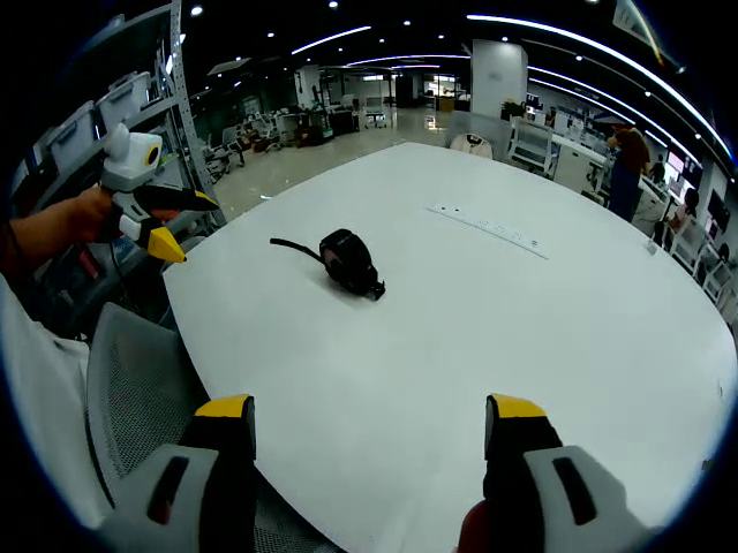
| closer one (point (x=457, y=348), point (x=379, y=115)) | Point (x=457, y=348). |
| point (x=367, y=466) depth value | 8.2 inches. |
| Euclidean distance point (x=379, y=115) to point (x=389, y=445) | 235.1 inches. |
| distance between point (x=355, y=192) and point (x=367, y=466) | 24.3 inches. |
